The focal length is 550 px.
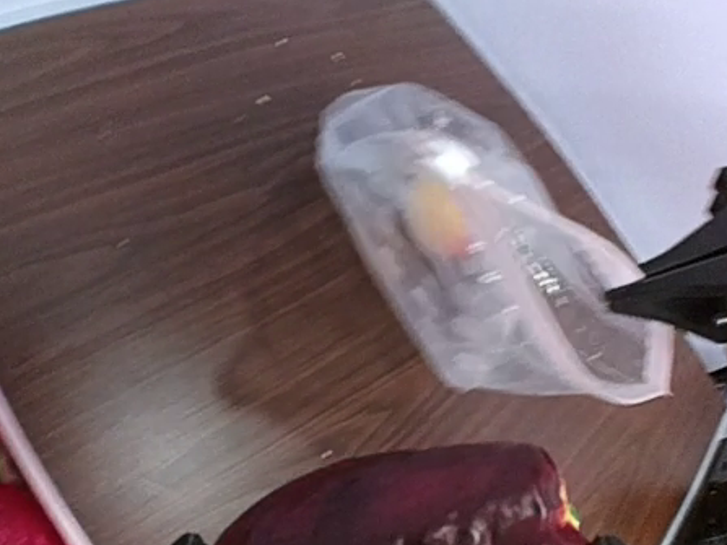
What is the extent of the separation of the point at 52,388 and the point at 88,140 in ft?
0.599

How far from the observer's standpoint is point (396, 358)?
1.288 ft

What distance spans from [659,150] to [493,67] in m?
0.229

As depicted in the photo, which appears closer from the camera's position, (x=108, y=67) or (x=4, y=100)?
(x=4, y=100)

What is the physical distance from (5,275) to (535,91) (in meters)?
0.625

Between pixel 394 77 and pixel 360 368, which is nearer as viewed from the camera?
pixel 360 368

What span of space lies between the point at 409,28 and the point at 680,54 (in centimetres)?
31.7

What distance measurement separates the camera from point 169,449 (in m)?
0.297

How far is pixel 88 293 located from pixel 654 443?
20.27 inches

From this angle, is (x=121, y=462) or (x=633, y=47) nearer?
(x=121, y=462)

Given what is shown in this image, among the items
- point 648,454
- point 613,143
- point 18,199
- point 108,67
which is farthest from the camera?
point 613,143

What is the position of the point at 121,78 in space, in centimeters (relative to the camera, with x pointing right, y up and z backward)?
(-19.7, 15.7, -39.7)

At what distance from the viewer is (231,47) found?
463 mm

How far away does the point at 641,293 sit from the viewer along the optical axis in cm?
22.9

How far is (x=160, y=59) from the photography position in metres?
0.422

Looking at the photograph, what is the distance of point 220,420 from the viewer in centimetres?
31.9

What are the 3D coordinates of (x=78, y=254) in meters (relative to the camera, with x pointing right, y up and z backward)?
(-0.185, 0.012, -0.324)

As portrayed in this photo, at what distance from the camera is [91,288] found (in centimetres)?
31.8

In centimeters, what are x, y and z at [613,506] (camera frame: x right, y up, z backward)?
(22.0, -20.7, -41.8)

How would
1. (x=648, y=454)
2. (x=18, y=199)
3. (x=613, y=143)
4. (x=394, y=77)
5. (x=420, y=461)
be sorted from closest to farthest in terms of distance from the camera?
(x=420, y=461) → (x=18, y=199) → (x=648, y=454) → (x=394, y=77) → (x=613, y=143)

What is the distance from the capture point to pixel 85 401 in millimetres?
288

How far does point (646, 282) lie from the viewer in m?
0.228

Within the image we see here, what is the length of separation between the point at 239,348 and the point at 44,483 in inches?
6.61
